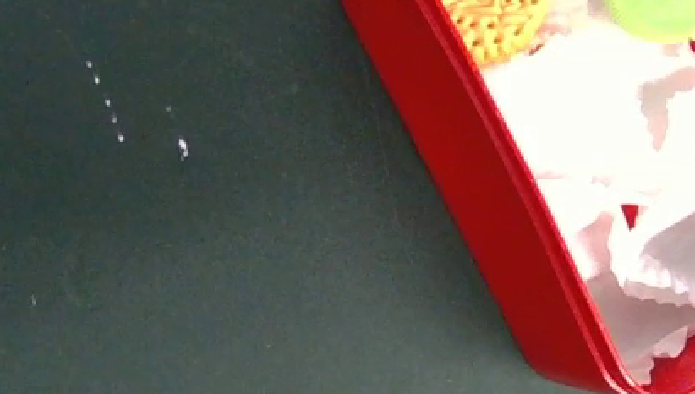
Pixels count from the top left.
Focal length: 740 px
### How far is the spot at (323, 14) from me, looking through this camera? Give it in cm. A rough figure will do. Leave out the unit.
27

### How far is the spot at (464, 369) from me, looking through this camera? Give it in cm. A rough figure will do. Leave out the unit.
26

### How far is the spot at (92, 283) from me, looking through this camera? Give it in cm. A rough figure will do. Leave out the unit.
24

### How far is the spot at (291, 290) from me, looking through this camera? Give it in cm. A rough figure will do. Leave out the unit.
25

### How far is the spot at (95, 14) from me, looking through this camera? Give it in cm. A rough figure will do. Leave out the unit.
25

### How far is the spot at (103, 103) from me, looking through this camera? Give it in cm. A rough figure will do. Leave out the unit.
25

